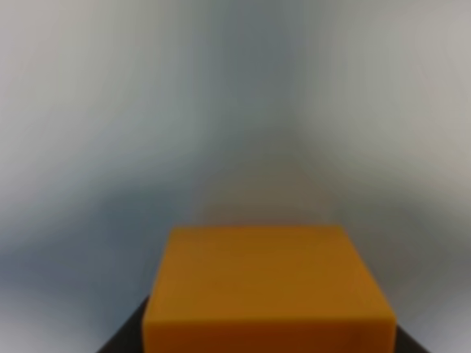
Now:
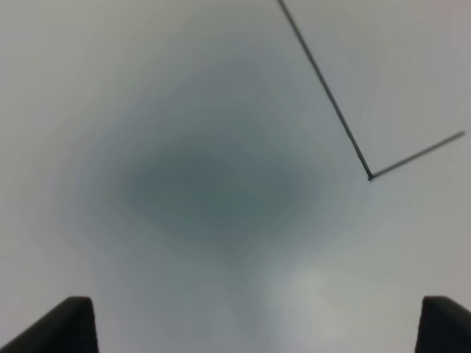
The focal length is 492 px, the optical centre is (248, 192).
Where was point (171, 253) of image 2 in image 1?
out of view
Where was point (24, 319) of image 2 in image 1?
out of view
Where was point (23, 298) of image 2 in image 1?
out of view
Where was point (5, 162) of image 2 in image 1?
out of view
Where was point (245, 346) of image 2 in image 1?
out of view
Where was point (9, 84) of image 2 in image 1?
out of view
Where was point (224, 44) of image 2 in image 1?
out of view
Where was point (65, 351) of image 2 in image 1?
on the gripper
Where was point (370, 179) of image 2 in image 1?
out of view
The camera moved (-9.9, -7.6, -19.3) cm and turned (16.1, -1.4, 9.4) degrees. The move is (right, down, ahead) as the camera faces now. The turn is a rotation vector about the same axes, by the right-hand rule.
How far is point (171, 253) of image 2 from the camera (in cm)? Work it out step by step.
Same point in image 1: out of view, so can't triangulate
Estimated depth: about 33.0 cm
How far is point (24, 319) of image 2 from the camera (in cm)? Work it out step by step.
Same point in image 1: out of view, so can't triangulate
Estimated depth: about 33.1 cm
